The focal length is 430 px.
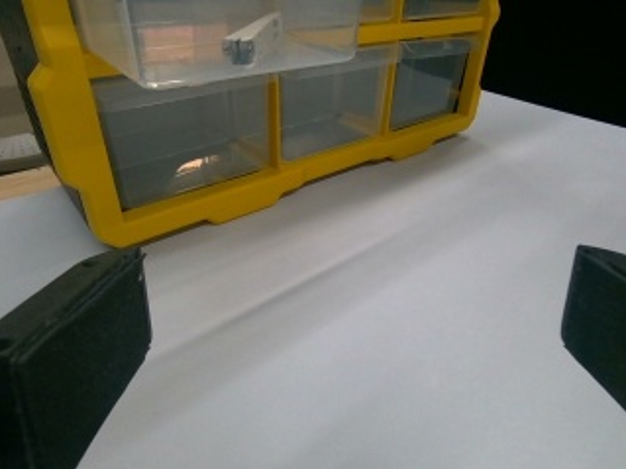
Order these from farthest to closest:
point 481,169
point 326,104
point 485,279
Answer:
1. point 481,169
2. point 326,104
3. point 485,279

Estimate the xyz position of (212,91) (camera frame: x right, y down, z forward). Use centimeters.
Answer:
(-6.0, -8.6, 25.6)

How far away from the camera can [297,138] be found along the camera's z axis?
334mm

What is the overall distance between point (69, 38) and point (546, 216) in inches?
13.26

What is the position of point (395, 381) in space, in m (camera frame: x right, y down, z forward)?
(0.039, 0.069, 0.201)

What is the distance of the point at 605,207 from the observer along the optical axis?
0.352 m

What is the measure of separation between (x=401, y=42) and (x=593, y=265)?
0.319 metres

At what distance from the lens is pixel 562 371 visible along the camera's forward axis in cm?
20.9

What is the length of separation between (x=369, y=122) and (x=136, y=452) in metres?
0.308

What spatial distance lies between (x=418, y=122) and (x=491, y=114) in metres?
0.165

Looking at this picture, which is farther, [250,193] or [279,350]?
[250,193]

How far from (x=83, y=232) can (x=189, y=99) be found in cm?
12.0

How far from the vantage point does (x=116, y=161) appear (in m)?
0.250

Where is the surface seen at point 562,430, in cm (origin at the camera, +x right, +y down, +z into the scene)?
(10.8, 8.5, 18.3)

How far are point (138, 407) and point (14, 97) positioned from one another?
47.98 inches

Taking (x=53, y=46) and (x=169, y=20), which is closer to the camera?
(x=169, y=20)

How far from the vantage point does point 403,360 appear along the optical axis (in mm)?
211

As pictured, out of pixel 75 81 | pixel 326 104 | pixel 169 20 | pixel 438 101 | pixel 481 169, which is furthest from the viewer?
pixel 438 101

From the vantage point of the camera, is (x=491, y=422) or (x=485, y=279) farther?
(x=485, y=279)

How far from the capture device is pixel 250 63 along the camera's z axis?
18.9 cm

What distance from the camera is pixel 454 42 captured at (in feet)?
1.285

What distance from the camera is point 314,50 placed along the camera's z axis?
0.677ft

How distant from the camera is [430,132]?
42.5 centimetres
